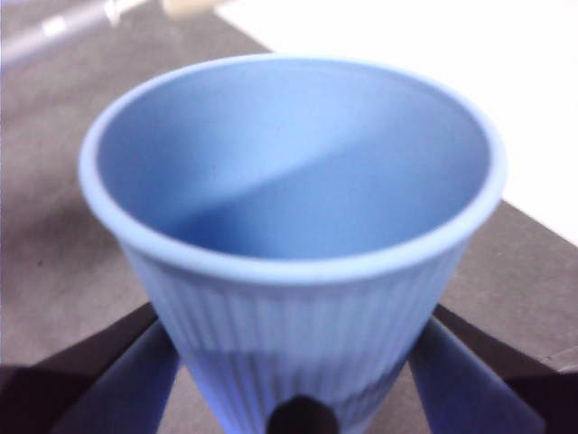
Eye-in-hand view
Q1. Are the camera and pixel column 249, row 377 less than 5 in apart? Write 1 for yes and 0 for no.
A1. 1

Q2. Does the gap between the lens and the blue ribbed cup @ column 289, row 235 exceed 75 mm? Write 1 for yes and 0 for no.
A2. 1

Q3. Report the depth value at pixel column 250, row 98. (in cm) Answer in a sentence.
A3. Looking through the camera, pixel column 250, row 98 is about 10.7 cm away.

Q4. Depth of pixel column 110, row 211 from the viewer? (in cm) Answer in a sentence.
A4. In camera coordinates, pixel column 110, row 211 has a depth of 6.1 cm.

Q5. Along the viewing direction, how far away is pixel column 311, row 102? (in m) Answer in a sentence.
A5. Relative to the camera, pixel column 311, row 102 sits at a depth of 0.109 m.

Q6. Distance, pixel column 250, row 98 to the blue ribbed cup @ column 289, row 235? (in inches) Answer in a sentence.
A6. A straight line from pixel column 250, row 98 to the blue ribbed cup @ column 289, row 235 would be 1.8 in long.

